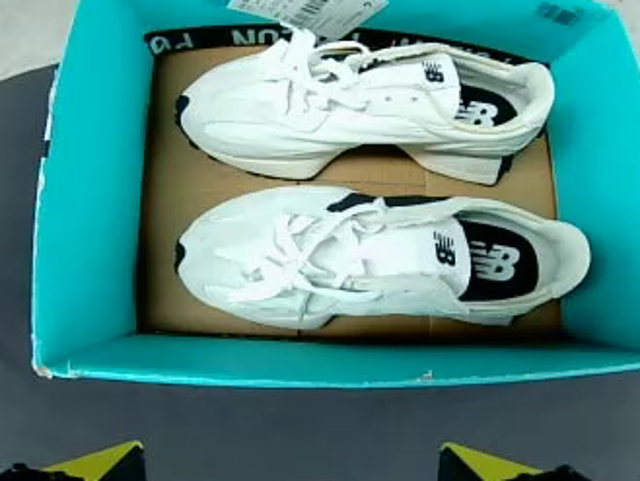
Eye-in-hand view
the white sneaker seen at [288, 256] breadth	71 millimetres
less depth (the white sneaker seen at [288, 256] vs the black insole seen at [504, 256])	the white sneaker
the shoe seen at [275, 113] distance to camera	264 millimetres
